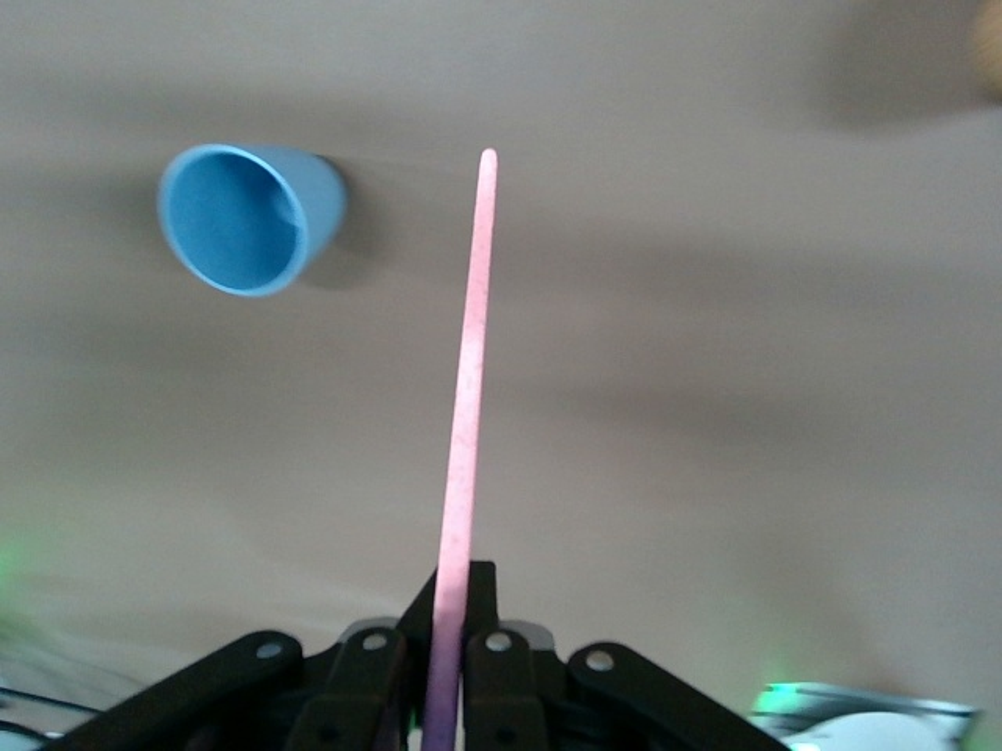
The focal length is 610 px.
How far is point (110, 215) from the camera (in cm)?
43.4
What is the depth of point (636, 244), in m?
0.41
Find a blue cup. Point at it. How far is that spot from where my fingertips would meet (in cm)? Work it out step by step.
Where the fingertips would meet: pixel (465, 598), depth ≈ 16.4 cm
Blue cup: pixel (248, 212), depth ≈ 38.3 cm
Forward = object depth - fingertip depth = 38.3 - 16.4 = 21.9 cm
Right of the fingertips ≈ -15.3 cm
Down from the fingertips ≈ -16.5 cm
Total distance = sqrt(forward^2 + right^2 + down^2) = sqrt(21.9^2 + (-15.3)^2 + (-16.5)^2) = 31.4 cm
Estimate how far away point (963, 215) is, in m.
0.38
